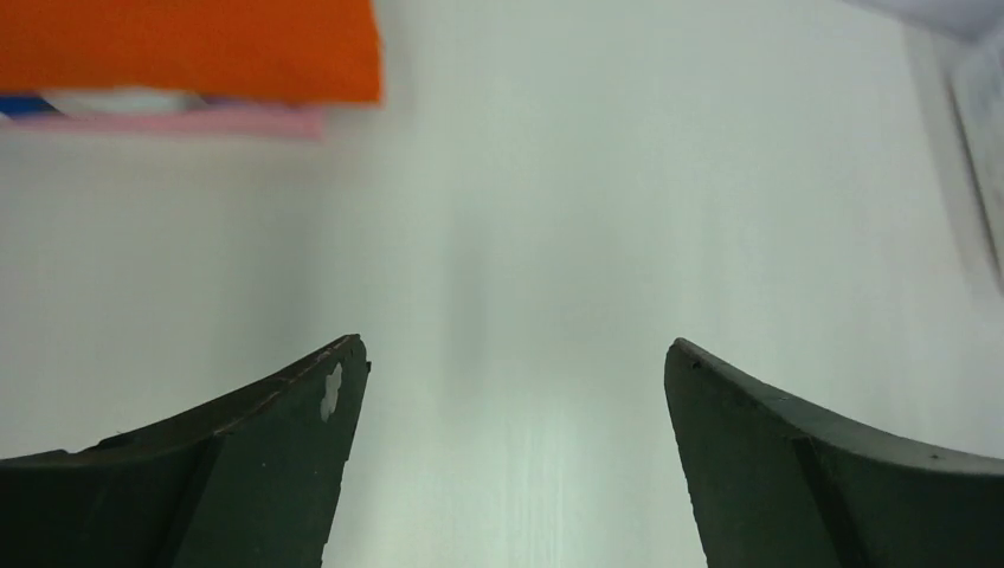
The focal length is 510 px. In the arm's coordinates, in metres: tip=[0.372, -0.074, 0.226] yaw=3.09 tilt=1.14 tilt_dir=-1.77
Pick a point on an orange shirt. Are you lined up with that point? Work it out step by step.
Orange shirt: pixel (191, 49)
Where the gripper would land if lowered straight down: (414, 383)
Gap right in the picture ~ -0.141 m
Gap up in the picture ~ 0.175 m
Picture right, in the arm's axes = (cos(yaw), sin(yaw)) = (cos(3.09), sin(3.09)) = (-0.999, 0.052)
Picture up, in the arm's axes = (-sin(yaw), cos(yaw)) = (-0.052, -0.999)
Move = gap right * picture right + gap up * picture up = -0.141 * (-0.999, 0.052) + 0.175 * (-0.052, -0.999) = (0.132, -0.182) m
Target = tip + move = (0.372, -0.074) + (0.132, -0.182) = (0.504, -0.256) m
Length of the move = sqrt(0.132**2 + (-0.182)**2) = 0.225 m
Lined up (within 0.02 m)? 0.225 >= 0.02, so no
